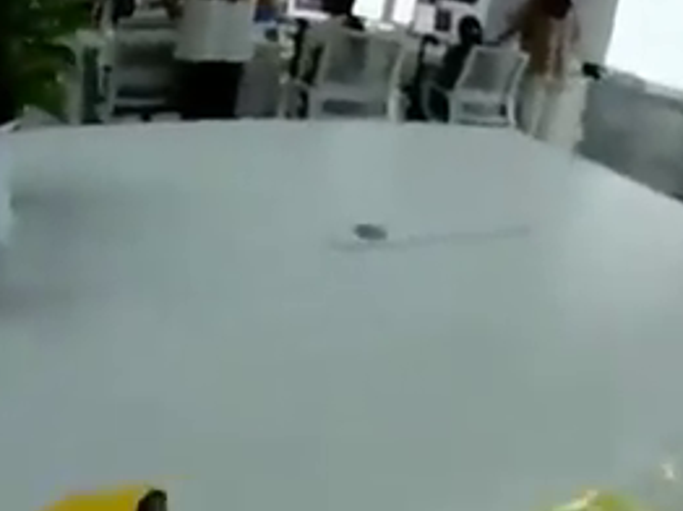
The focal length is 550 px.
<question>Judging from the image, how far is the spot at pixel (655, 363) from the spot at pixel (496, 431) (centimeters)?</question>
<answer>About 18.8 centimeters.</answer>
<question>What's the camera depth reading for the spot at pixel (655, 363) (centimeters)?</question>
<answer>The depth is 41.9 centimeters.</answer>
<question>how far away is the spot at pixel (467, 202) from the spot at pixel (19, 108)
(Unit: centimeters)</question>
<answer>I'd say 59.1 centimeters.</answer>
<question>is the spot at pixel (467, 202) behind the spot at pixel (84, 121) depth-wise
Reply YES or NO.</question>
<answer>NO.</answer>
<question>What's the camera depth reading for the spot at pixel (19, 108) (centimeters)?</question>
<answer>It's about 47.9 centimeters away.</answer>
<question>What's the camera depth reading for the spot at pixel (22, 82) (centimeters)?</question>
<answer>It's about 45.6 centimeters away.</answer>
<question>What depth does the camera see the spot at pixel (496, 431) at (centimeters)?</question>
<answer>34.3 centimeters, roughly.</answer>
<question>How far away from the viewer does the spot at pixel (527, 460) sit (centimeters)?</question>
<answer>31.8 centimeters from the camera.</answer>
